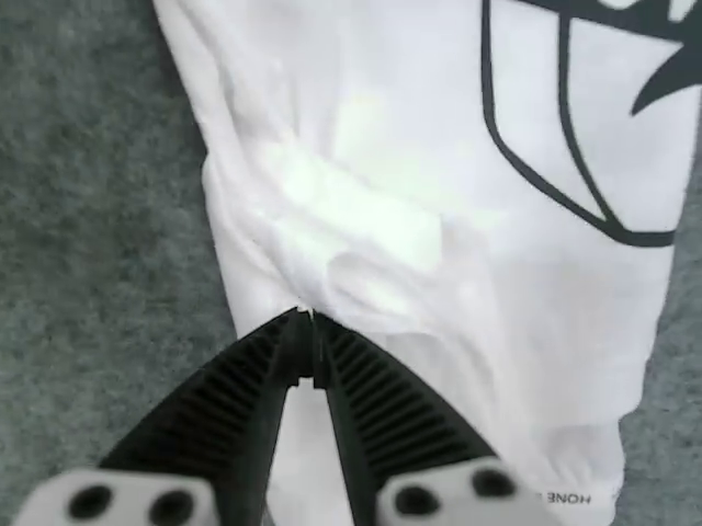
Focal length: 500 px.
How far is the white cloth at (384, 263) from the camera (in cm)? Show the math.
Actual span ~ 13.2 cm
Edge pixels: (219, 263), (669, 263)
Span in pixels = 669 - 219 = 450 px
Distance = focal length * actual span / span in pixels = 500 * 13.2 / 450 = 14.7 cm
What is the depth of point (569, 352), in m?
0.157
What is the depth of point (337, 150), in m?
0.135
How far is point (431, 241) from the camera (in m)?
0.143
